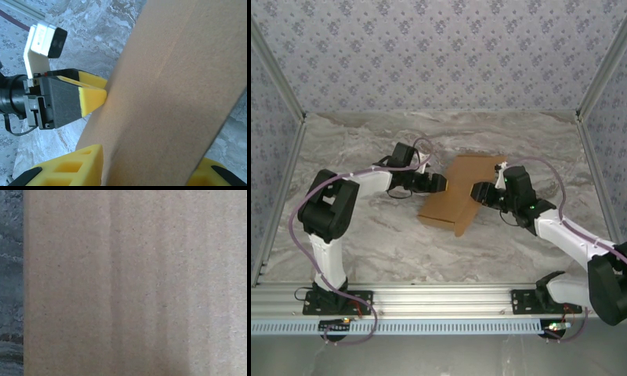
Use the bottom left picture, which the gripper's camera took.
distance the cardboard located at (185, 245) and the point at (73, 203) Just about 3.8 cm.
For this image, determine the depth of the cardboard located at (185, 245). The camera is 10.6 cm from the cardboard located at (185, 245).
In this picture, how far from the camera is the point at (157, 282)? Somewhere near 9.8 cm.
